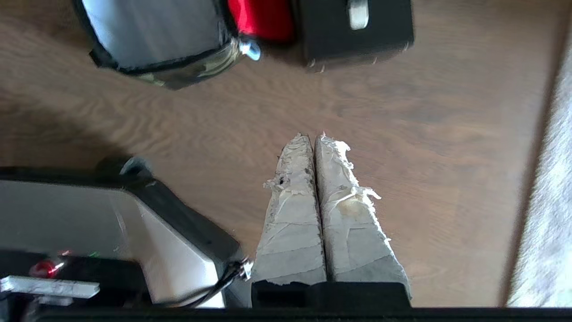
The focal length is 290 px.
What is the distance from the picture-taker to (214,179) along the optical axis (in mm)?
615

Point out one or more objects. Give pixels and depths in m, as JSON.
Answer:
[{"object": "bag", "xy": [170, 40], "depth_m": 0.452}, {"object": "case", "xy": [357, 26], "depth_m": 0.422}]

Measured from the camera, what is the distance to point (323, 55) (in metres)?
0.433

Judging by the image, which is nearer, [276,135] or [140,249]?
[140,249]

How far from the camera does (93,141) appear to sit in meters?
0.610

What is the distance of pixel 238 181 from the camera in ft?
2.015

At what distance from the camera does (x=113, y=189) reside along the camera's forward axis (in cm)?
35.7

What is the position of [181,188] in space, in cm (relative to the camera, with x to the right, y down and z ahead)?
(-22.8, 5.5, 62.1)

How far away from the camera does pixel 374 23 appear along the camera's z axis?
1.384 feet

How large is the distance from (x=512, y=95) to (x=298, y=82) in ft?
1.408

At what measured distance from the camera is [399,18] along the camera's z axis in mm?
419

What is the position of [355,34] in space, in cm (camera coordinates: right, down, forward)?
(10.2, -19.2, 42.6)

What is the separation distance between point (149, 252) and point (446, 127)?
0.578m

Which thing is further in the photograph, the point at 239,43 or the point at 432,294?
the point at 432,294

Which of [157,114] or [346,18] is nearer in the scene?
[346,18]

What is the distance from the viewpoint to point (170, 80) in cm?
50.2

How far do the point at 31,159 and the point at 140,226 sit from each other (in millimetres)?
455

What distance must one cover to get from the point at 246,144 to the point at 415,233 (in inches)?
16.29
